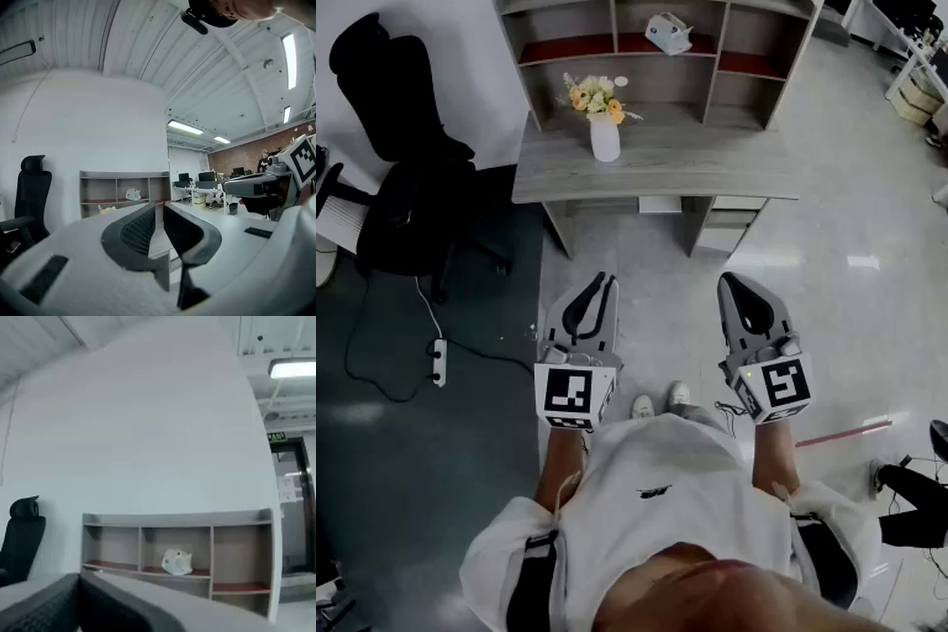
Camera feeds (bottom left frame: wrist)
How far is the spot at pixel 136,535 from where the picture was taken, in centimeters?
96.7 cm.
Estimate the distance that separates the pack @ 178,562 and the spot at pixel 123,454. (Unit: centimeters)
64.6 cm.
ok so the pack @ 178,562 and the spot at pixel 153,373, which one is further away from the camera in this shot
The spot at pixel 153,373.
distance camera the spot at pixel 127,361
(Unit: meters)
1.288 m.
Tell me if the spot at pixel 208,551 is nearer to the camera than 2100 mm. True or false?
True.
